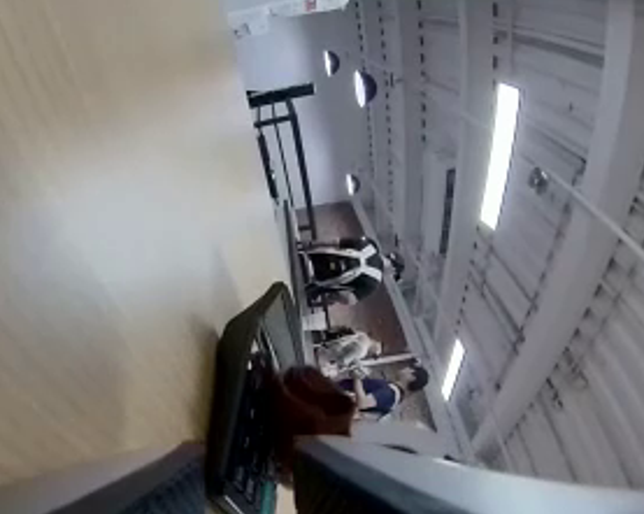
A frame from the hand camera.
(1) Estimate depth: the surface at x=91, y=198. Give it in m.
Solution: 0.099
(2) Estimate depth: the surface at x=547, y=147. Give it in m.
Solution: 2.685
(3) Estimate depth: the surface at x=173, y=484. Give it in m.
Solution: 0.078
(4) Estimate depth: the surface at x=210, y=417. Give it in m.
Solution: 0.174
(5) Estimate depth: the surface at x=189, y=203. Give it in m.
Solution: 0.207
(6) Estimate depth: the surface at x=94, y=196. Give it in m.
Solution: 0.101
